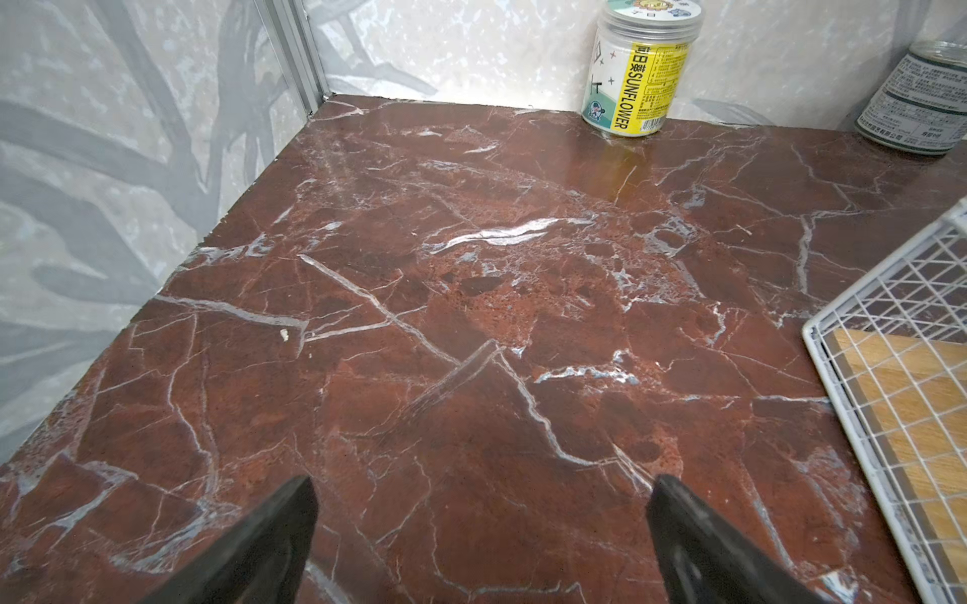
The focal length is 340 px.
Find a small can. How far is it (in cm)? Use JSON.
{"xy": [646, 36], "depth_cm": 26.8}
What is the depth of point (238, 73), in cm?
32.1
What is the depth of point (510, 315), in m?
0.208
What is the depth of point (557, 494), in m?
0.152
